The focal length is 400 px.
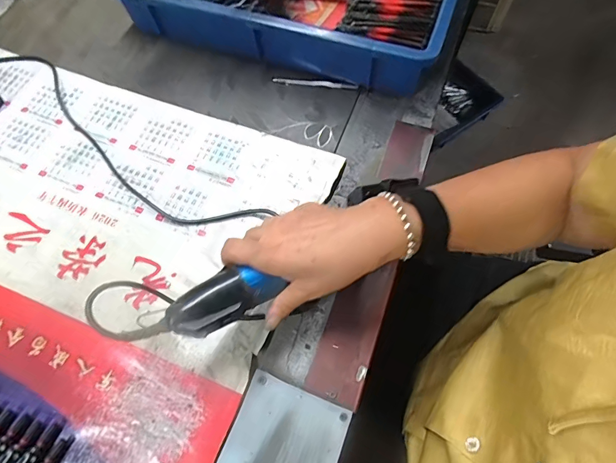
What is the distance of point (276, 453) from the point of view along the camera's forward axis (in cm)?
33.8

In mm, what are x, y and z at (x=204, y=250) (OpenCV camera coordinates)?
(-111, 20, 425)

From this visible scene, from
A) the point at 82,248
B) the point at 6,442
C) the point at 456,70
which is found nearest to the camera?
the point at 6,442

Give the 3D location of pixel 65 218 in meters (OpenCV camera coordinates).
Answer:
(-0.275, -0.014, 0.450)

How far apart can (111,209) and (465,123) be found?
106.7cm

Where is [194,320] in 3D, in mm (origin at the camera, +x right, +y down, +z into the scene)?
(-90, 71, 314)

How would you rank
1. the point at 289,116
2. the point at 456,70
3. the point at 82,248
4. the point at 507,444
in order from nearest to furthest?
the point at 507,444 → the point at 82,248 → the point at 289,116 → the point at 456,70

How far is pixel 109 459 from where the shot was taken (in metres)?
0.34

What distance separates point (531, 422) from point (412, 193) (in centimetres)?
18.2

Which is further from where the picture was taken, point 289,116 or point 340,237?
point 289,116

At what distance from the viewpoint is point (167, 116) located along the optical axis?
1.657 feet

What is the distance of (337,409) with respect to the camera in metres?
0.34

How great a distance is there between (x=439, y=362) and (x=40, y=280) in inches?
17.43

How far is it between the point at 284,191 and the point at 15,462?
0.35 meters

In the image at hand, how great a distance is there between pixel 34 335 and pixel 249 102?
1.164 feet

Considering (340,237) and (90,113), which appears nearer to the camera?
(340,237)

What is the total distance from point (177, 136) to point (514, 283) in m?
0.44

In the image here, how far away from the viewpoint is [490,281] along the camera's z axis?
591 millimetres

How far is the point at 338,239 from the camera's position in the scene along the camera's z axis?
30.6 cm

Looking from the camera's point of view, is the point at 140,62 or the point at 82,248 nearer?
the point at 82,248

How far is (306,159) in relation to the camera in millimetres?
461

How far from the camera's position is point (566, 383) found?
0.23 meters

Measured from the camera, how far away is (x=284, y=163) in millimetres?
464
